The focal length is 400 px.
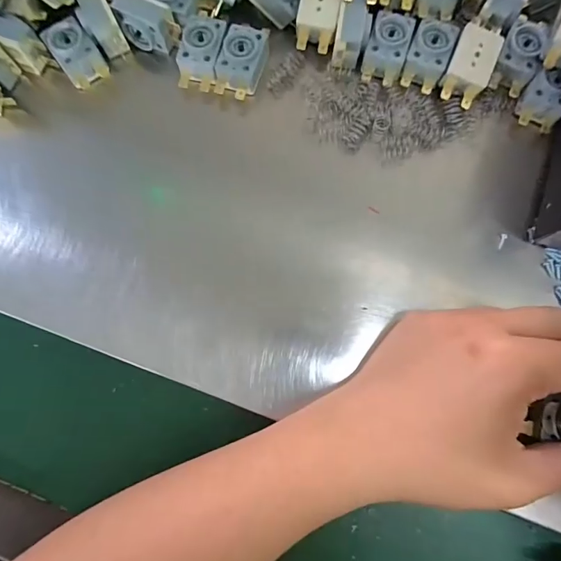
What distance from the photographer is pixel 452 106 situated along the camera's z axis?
0.269 meters

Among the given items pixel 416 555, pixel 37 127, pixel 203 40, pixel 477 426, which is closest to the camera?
pixel 477 426

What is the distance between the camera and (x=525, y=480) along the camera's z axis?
0.178 meters

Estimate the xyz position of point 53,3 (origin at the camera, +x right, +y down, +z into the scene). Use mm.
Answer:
(-151, -185, 272)

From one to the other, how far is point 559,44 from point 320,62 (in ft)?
0.488

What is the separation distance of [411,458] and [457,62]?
0.242 m

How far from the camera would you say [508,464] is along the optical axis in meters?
0.176

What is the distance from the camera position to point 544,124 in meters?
0.266

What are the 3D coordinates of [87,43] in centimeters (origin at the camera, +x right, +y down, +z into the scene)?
(-13.0, -16.0, 27.5)

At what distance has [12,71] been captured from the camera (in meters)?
0.279

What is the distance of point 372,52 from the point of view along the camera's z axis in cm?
26.9

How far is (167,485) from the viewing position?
212 mm

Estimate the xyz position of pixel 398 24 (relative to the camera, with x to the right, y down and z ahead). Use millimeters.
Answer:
(79, -170, 269)

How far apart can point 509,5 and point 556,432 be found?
0.267 metres

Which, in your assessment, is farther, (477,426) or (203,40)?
(203,40)

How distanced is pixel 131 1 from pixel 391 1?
0.577ft

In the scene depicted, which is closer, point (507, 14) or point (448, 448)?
point (448, 448)

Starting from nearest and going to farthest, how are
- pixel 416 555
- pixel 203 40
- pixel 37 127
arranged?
pixel 416 555
pixel 203 40
pixel 37 127

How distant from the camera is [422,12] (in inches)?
10.93

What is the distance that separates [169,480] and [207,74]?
252mm

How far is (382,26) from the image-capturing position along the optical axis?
0.880 feet

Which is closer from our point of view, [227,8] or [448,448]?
[448,448]

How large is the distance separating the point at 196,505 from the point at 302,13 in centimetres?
30.4
